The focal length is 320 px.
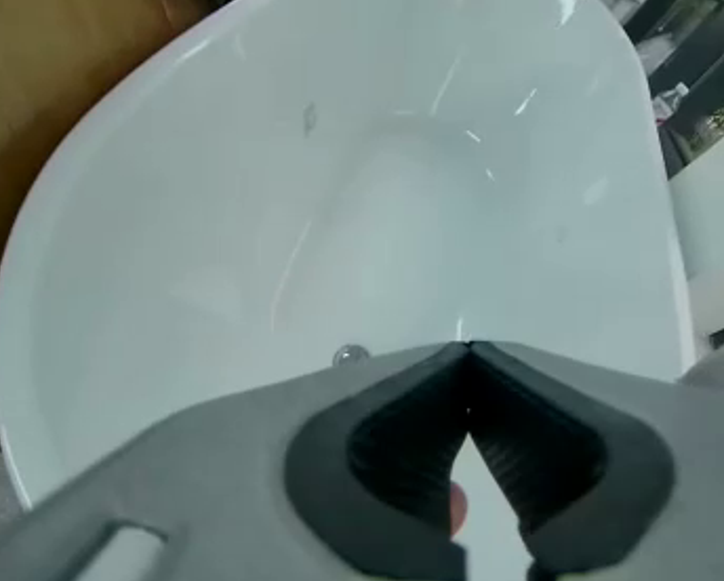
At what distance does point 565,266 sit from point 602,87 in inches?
18.21

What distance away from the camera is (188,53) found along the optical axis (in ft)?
0.705

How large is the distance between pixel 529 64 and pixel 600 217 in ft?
1.712

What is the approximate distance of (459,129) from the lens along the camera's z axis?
778 mm

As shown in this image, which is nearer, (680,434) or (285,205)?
(680,434)

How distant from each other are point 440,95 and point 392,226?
0.425 metres

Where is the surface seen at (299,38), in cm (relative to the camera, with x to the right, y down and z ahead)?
(-10.3, -31.1, 34.2)

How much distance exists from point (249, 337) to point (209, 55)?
1.409 feet

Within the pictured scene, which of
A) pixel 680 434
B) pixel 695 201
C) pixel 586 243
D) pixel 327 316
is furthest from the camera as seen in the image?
pixel 327 316

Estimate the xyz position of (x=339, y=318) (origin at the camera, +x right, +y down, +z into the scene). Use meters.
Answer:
(-0.040, 0.052, 0.620)

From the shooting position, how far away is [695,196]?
0.290 meters

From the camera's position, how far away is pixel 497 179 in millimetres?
736

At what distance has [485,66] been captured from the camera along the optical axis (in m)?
0.677

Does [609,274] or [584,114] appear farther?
[584,114]

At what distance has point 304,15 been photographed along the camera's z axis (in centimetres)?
31.9

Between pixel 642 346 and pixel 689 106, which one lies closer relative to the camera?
pixel 642 346

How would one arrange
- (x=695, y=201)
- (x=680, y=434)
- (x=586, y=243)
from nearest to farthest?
(x=680, y=434) < (x=695, y=201) < (x=586, y=243)

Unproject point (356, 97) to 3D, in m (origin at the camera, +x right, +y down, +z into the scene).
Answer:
(-0.033, -0.409, 0.622)

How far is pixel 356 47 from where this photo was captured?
1.651ft

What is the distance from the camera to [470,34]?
648 mm

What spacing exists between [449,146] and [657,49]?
119.8cm

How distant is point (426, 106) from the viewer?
76.9cm

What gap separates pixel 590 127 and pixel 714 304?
45.4 centimetres
